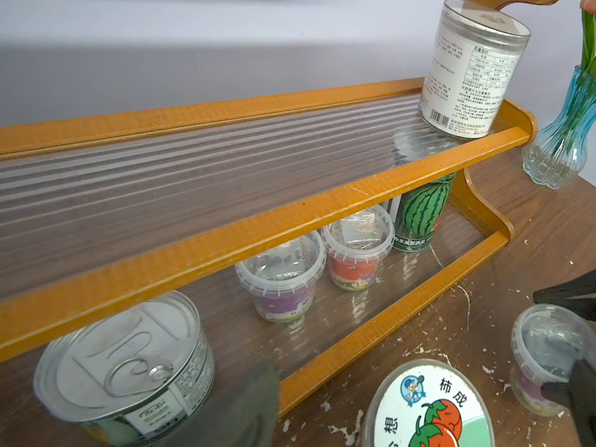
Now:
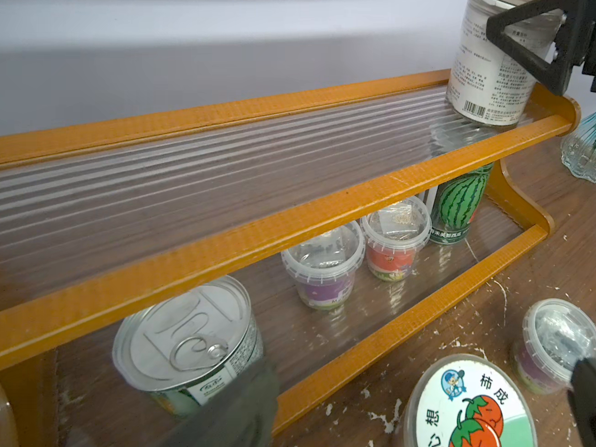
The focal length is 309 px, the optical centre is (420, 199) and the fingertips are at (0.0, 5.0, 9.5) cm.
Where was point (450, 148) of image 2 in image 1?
[413, 158]
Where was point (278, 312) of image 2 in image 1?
[231, 328]
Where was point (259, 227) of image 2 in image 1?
[206, 241]
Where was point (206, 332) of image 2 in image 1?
[148, 353]
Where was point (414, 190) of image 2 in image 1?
[377, 199]
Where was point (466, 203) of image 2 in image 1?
[430, 212]
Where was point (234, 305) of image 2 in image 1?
[181, 322]
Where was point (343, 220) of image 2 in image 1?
[304, 230]
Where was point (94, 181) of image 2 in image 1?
[19, 190]
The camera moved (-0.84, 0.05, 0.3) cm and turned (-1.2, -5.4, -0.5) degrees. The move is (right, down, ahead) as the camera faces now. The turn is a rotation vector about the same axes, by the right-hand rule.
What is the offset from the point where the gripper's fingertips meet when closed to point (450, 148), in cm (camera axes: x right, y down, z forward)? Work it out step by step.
In image 1: (413, 158)
Lens distortion: small
With the camera's turn undone = (413, 158) rotated by (1.2, 5.4, 0.5) degrees = (443, 151)
Shift in x = 443 - 450 = -7 px, too small to triangulate
Estimated depth ~ 27.6 cm
Right of the camera ~ 2.7 cm
Down from the camera ~ -4.3 cm
Offset = (right, down, depth) - fingertips = (2.7, -4.3, 27.6) - (0.0, 5.0, 9.5) = (2.7, -9.3, 18.1) cm
If I closed now, would that point be between the fingertips? no
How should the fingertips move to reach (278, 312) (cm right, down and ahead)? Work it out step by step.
In image 1: (231, 328)
Lens distortion: small
With the camera's turn undone = (231, 328) rotated by (1.2, 5.4, 0.5) degrees = (269, 313)
Shift in x = 269 - 278 = -9 px, too small to triangulate
Estimated depth ~ 29.5 cm
Right of the camera ~ -13.6 cm
Down from the camera ~ 10.1 cm
Offset = (right, down, depth) - fingertips = (-13.6, 10.1, 29.5) - (0.0, 5.0, 9.5) = (-13.6, 5.1, 20.0) cm
If I closed now, would that point be between the fingertips? no
